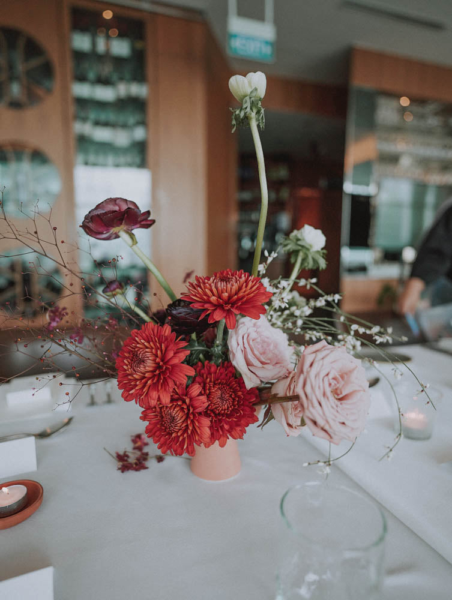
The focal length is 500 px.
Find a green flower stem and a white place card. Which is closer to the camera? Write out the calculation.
Green flower stem: pixel (262, 193), depth ≈ 56.6 cm
White place card: pixel (27, 396), depth ≈ 78.1 cm
Compare the depths: 56.6 < 78.1
Closer to the camera: green flower stem
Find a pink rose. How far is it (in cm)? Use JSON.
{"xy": [328, 392], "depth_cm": 43.6}
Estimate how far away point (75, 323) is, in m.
0.612
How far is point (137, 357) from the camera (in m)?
0.489
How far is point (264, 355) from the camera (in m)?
0.508
